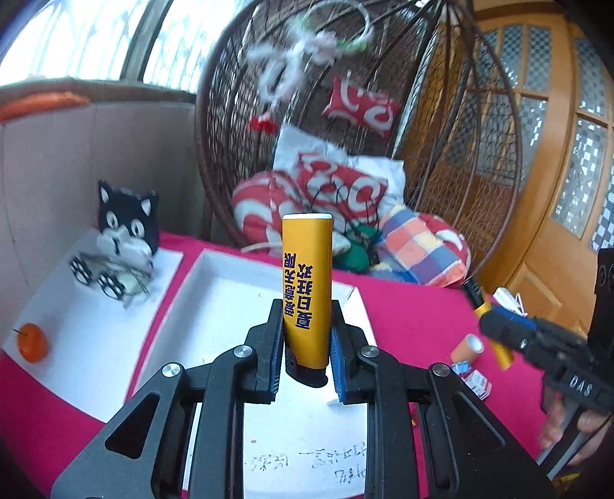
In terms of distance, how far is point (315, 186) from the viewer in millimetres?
793

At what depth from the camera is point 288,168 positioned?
0.798m

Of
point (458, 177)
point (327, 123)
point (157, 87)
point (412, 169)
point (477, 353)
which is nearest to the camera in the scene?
point (477, 353)

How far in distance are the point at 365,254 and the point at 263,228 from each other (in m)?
0.290

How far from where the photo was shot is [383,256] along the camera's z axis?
699mm

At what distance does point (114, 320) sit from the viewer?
212 mm

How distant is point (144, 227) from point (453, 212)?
0.957m

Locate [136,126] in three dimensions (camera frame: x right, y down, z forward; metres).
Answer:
(-0.362, -0.271, 0.361)

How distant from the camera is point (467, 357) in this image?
312 mm

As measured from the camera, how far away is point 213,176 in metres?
0.394

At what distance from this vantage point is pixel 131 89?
0.303m

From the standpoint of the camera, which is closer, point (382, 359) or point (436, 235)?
point (382, 359)

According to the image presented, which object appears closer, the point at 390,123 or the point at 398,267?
the point at 398,267

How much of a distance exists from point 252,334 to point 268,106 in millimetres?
612

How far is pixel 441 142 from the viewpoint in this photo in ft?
2.857

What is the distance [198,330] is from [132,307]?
97mm

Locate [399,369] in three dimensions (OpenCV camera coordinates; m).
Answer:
(0.032, 0.040, 0.068)

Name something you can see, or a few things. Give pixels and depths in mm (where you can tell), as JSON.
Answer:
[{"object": "small orange fruit", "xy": [33, 342]}, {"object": "open white tray", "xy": [215, 291], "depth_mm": 324}, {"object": "pink-covered bench", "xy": [415, 318], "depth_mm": 418}]
